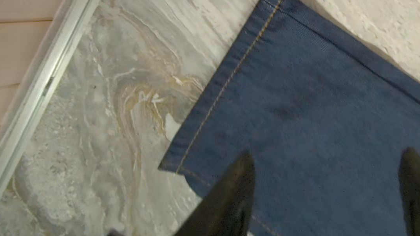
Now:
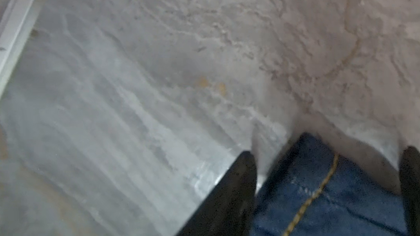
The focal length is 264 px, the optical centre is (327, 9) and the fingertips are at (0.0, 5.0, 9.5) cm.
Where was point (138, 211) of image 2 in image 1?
[178, 31]
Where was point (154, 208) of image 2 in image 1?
[187, 28]
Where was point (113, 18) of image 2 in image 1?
out of view
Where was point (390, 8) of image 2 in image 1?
out of view
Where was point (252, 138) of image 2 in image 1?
out of view
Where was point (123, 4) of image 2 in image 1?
out of view
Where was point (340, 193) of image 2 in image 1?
[286, 8]
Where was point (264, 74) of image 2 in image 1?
out of view
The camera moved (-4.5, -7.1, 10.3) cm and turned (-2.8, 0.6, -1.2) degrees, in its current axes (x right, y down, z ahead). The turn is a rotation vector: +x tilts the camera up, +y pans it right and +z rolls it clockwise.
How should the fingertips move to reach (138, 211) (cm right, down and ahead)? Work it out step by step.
Same point in image 1: (178, 31)
Lens distortion: small
Corrected for the turn = (178, 31) rotated by (2.8, -0.6, 1.2) degrees = (174, 15)
Parallax in y = 15 - 211 = -196 px
Pixels from centre = 15 - 9 = 6 px
Depth = (focal length · move down - pixels from centre · move ahead) / parallax = (264 · (-7.1) - 6 · 10.3) / (-196) = (-1874.4 - 61.8) / (-196) = -1936.2 / (-196) = 9.9 cm
Right of the camera ≈ -7.1 cm
Down from the camera ≈ 7.1 cm
From the fingertips = (right, down, depth) - fingertips = (-7.1, 7.1, 9.9) - (0.0, 5.0, 9.5) = (-7.1, 2.1, 0.4) cm
Would the fingertips close on that exact spot? no
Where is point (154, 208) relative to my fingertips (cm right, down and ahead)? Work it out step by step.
Same point in image 1: (187, 28)
Lens distortion: small
Corrected for the turn = (187, 28) rotated by (2.8, -0.6, 1.2) degrees = (183, 12)
Parallax in y = 12 - 208 = -196 px
Pixels from centre = 12 - 9 = 3 px
Depth = (focal length · move down - pixels from centre · move ahead) / parallax = (264 · (-7.1) - 3 · 10.3) / (-196) = (-1874.4 - 30.9) / (-196) = -1905.3 / (-196) = 9.7 cm
Right of the camera ≈ -6.3 cm
Down from the camera ≈ 6.8 cm
From the fingertips = (right, down, depth) - fingertips = (-6.3, 6.8, 9.7) - (0.0, 5.0, 9.5) = (-6.3, 1.8, 0.2) cm
Would the fingertips close on that exact spot? no
